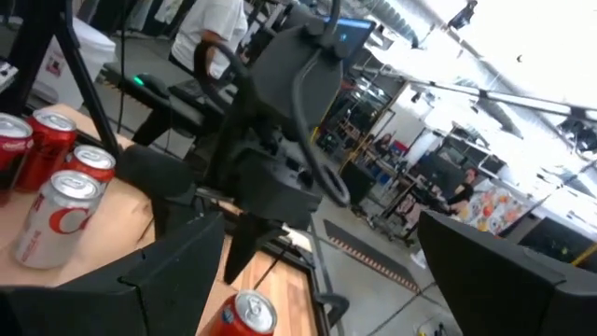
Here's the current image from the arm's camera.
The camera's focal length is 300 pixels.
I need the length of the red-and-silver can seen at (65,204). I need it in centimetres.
13.2 cm

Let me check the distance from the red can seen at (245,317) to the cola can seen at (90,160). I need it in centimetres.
32.4 cm

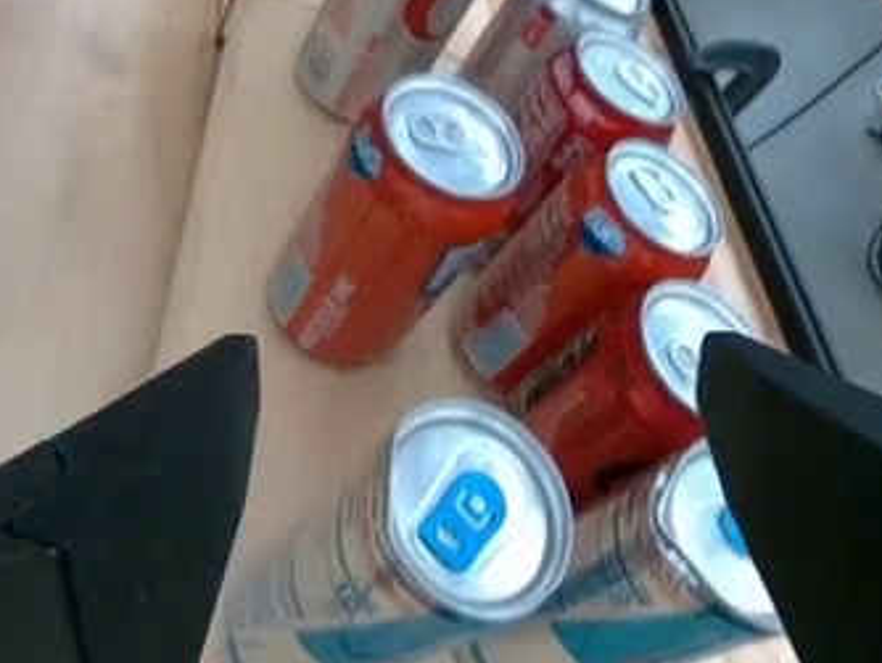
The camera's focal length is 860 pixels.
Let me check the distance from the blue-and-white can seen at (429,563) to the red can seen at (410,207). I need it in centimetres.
12.5 cm

